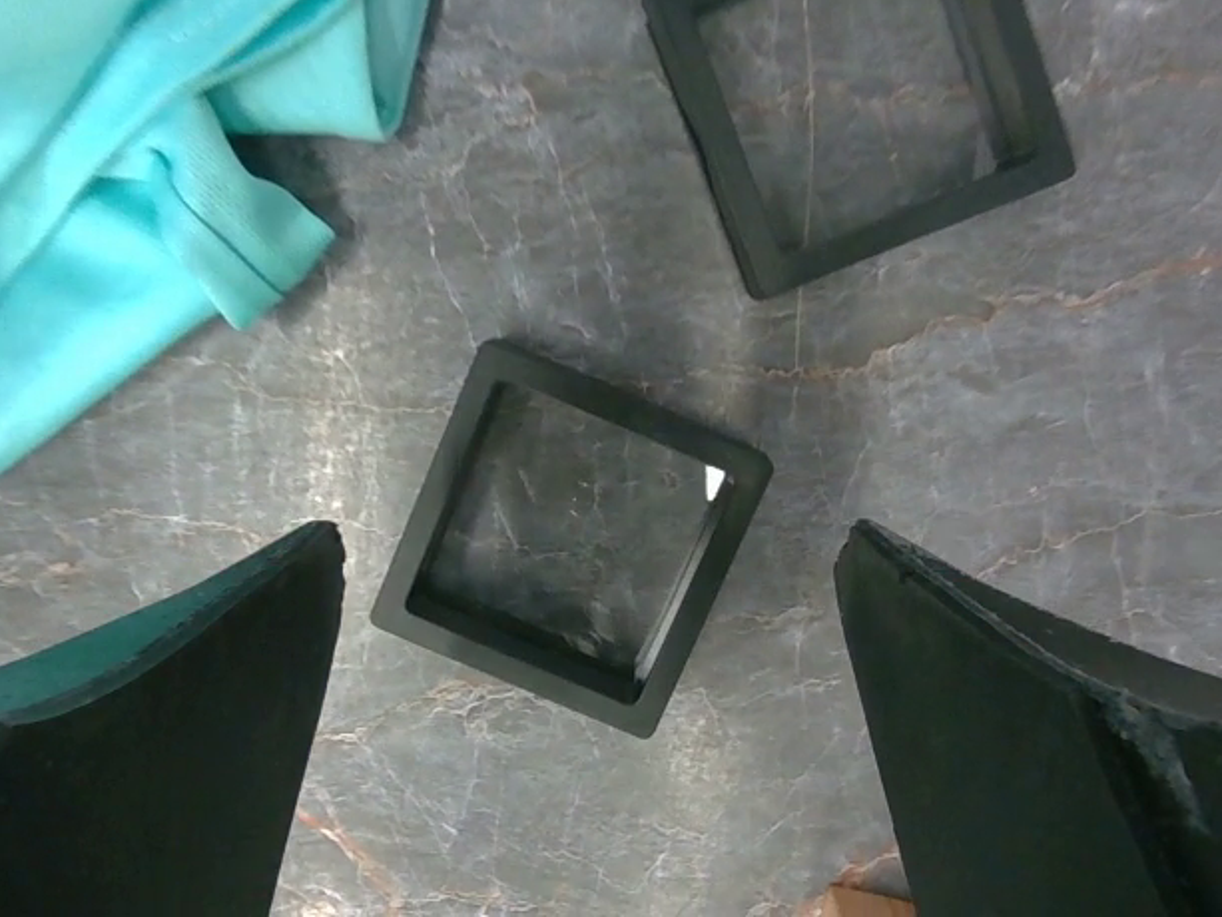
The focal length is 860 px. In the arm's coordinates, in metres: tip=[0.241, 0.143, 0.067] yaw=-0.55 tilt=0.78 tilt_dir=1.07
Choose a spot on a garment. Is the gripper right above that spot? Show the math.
Garment: pixel (18, 218)
Where the gripper would land: (604, 484)
Offset right in the image ~ -0.126 m
Offset up in the image ~ 0.061 m
Image right, in the arm's axes = (cos(yaw), sin(yaw)) = (cos(-0.55), sin(-0.55)) = (0.853, -0.523)
Image up, in the arm's axes = (-sin(yaw), cos(yaw)) = (0.523, 0.853)
Move = offset right * image right + offset up * image up = -0.126 * (0.853, -0.523) + 0.061 * (0.523, 0.853) = (-0.076, 0.118) m
Target = tip + move = (0.241, 0.143) + (-0.076, 0.118) = (0.165, 0.261) m
Length of the move = sqrt((-0.076)**2 + 0.118**2) = 0.140 m
Lined up (within 0.02 m)? 0.140 >= 0.02, so no
